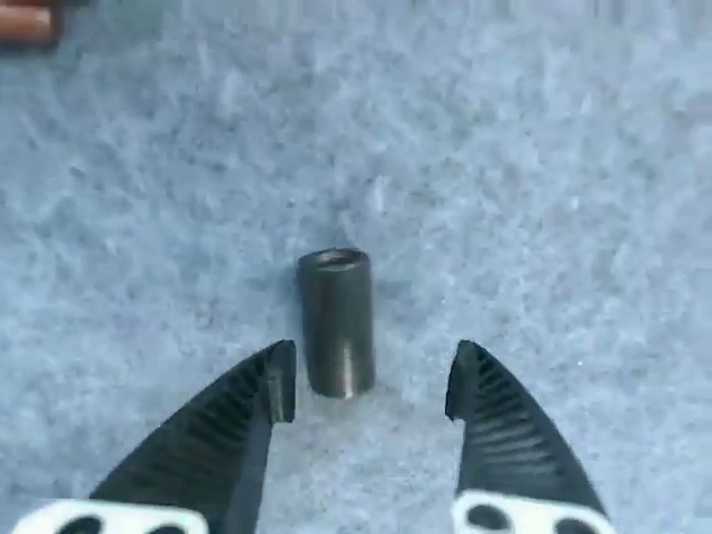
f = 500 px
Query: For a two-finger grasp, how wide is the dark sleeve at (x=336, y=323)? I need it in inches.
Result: 0.7
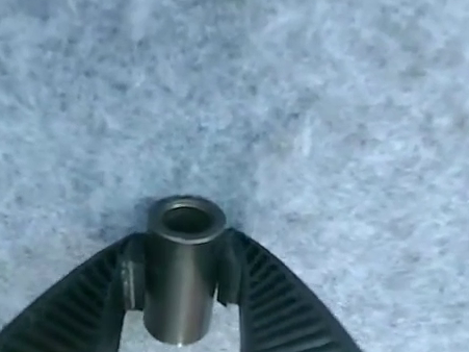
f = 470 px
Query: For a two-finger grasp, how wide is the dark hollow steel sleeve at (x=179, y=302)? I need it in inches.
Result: 0.7
